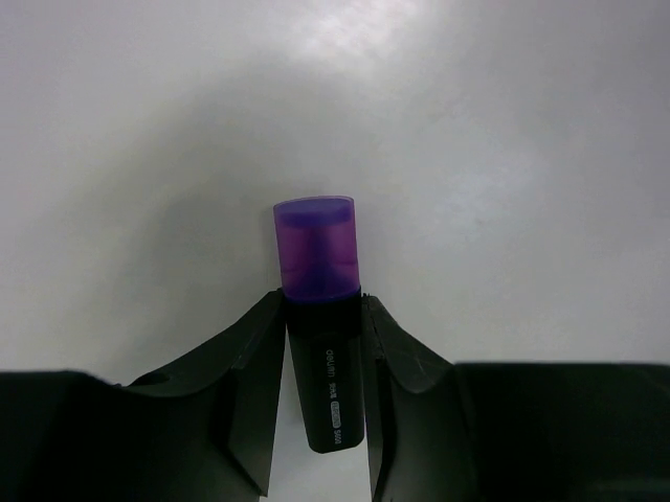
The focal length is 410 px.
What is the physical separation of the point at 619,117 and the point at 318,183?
0.110 metres

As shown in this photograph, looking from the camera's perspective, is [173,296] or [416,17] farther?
[173,296]

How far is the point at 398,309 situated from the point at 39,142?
0.137 m

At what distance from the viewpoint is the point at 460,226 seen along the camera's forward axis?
6.05 inches

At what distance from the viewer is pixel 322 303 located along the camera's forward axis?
13.1 cm

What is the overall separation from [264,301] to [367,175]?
56mm

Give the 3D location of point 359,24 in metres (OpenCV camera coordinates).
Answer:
(0.006, -0.071, 0.128)

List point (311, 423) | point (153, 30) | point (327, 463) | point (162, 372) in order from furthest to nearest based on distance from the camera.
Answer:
point (327, 463) → point (311, 423) → point (153, 30) → point (162, 372)

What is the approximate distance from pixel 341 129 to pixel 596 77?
9.0 cm

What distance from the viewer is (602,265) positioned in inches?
6.50

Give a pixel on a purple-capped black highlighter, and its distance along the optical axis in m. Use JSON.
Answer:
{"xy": [320, 256], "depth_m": 0.128}

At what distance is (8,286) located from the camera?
14.5 cm

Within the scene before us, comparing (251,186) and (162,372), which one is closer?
(162,372)

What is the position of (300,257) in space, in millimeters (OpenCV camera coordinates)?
(-12, 2, 129)

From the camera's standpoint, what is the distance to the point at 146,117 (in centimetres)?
13.1

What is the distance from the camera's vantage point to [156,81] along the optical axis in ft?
0.419

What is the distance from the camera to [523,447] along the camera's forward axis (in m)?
0.030

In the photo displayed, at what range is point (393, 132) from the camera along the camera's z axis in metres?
0.140
